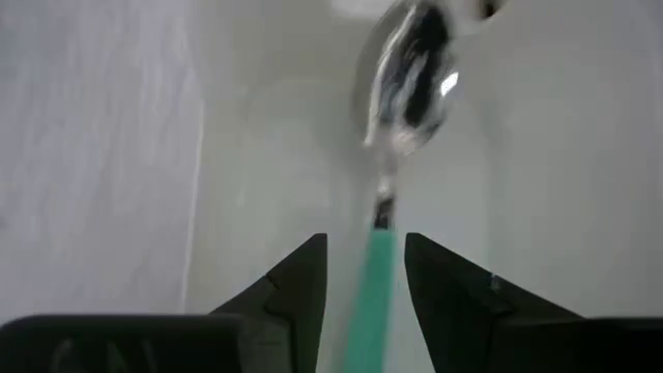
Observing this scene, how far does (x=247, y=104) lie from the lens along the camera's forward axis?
0.550ft

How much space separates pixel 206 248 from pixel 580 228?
196 mm

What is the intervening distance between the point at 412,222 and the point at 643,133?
152 millimetres

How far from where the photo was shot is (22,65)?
0.511ft

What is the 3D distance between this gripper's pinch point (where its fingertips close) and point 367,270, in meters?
0.059

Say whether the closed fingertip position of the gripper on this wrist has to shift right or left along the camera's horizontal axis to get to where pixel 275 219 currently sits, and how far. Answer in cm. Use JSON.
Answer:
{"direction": "left", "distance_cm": 3.8}

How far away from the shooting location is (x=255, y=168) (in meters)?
0.164

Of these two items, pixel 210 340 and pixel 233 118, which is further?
pixel 233 118

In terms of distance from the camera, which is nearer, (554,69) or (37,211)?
(37,211)

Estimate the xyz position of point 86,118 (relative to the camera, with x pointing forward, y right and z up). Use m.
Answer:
(0.157, -0.116, 0.033)

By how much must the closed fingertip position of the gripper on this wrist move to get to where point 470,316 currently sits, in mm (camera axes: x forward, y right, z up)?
(-43, 17, -7)

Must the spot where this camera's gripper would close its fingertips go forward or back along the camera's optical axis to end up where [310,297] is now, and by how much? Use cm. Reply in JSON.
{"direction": "back", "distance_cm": 3.6}

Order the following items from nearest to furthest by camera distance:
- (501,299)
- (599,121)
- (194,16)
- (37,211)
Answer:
(501,299) → (37,211) → (194,16) → (599,121)

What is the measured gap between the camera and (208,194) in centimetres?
16.0

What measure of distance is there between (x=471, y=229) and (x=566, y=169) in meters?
0.068

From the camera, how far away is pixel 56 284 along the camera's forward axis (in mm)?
146

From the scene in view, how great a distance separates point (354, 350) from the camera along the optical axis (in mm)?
158

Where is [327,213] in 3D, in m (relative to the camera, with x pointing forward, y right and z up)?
(0.165, -0.002, -0.013)

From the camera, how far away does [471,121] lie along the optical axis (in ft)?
0.596

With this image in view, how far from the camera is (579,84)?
193 mm

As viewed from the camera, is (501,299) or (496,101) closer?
(501,299)

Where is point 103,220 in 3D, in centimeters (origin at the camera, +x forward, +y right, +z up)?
(15.2, -10.5, -1.4)

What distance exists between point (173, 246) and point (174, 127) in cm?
5.6

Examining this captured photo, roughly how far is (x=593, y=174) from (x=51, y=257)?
10.87 inches

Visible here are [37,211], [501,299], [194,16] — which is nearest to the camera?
[501,299]

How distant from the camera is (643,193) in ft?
0.623

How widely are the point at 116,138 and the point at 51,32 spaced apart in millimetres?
60
